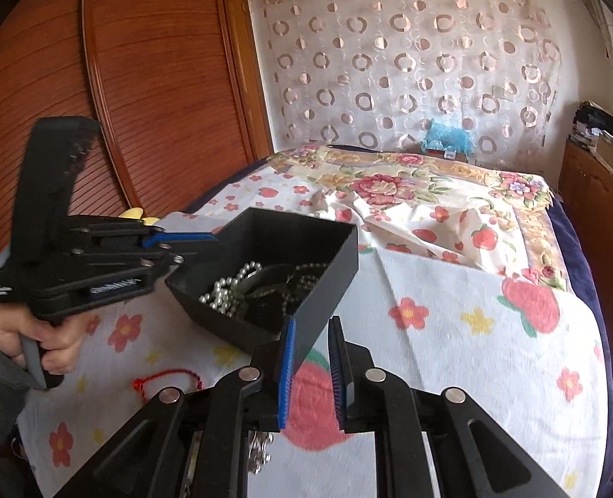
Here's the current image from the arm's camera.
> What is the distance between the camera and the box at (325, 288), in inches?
I'd estimate 7.4 inches.
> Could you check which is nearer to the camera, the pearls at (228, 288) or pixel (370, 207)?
The pearls at (228, 288) is closer.
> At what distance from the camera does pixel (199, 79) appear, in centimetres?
Estimated at 89.7 centimetres.
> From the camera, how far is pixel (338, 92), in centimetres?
It's roughly 173.8 centimetres from the lens.
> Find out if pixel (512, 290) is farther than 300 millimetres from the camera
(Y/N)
N
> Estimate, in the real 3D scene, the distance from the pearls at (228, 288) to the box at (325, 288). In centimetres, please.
About 10.8 centimetres.
